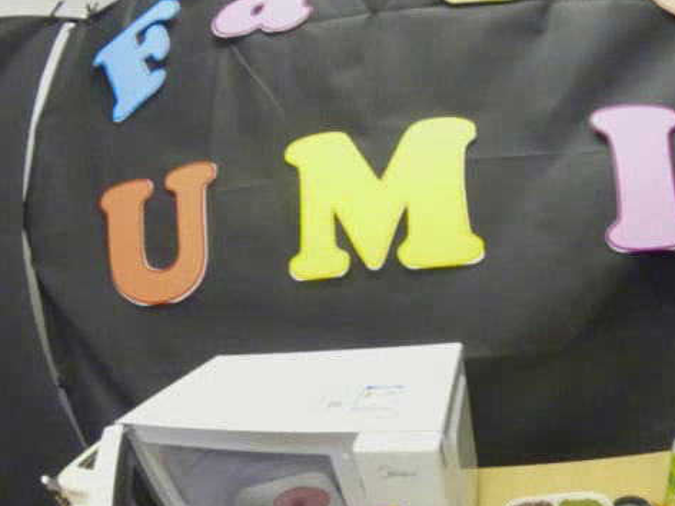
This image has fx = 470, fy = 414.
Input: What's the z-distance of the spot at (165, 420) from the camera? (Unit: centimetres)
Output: Approximately 50.6 centimetres.
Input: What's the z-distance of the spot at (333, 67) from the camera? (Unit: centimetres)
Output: Approximately 83.2 centimetres.
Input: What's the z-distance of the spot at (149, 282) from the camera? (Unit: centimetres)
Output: Approximately 95.5 centimetres.
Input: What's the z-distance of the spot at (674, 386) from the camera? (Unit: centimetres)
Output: Approximately 61.3 centimetres.
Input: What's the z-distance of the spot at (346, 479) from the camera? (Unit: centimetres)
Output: Approximately 41.8 centimetres.
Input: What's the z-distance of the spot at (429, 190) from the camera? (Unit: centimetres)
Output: Approximately 78.3 centimetres.
